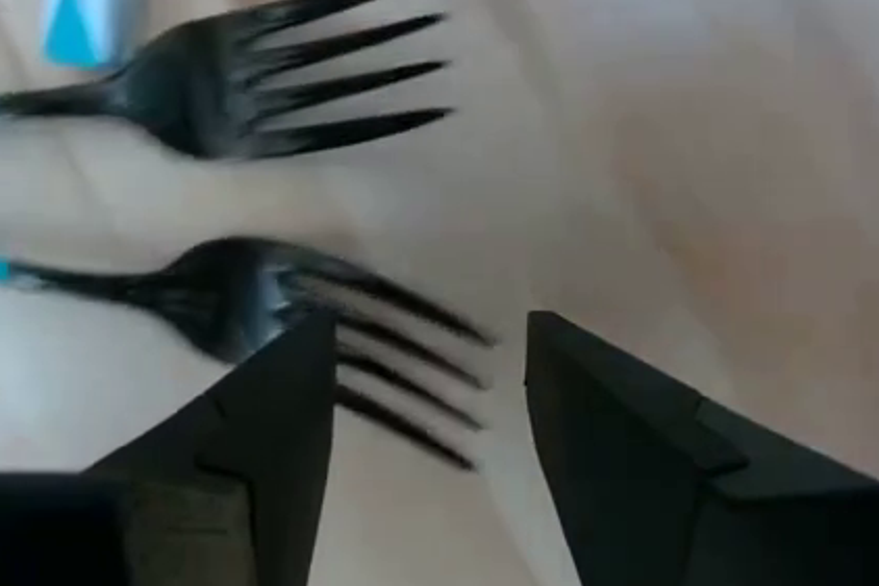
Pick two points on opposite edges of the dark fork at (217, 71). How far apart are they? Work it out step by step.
True span: about 2.5 cm
Edge pixels: (205, 20), (239, 157)
Span in the image = sqrt((239 - 205)^2 + (157 - 20)^2) = 141 px
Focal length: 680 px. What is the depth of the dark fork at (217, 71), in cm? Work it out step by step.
Distance = focal length * true span / span in the image = 680 * 2.5 / 141 = 12.1 cm
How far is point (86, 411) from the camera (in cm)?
13.9
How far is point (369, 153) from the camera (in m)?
0.12
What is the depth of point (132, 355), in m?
0.13
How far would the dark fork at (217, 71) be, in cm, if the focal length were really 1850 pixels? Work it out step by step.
Distance = focal length * true span / span in the image = 1850 * 2.5 / 141 = 32.8 cm
